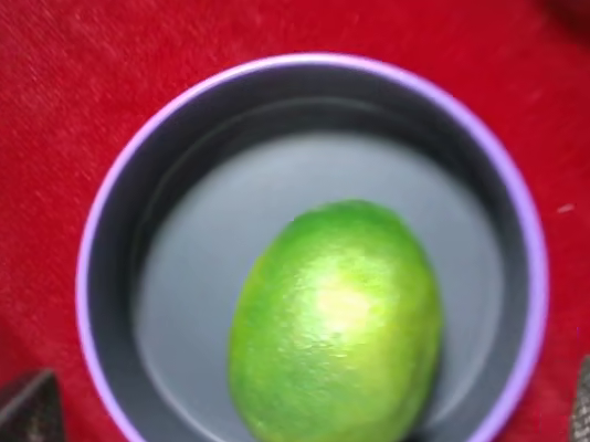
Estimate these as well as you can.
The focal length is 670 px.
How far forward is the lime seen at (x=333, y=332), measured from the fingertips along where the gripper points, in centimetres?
6.2

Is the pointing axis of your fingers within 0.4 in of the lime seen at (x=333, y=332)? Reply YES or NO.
NO

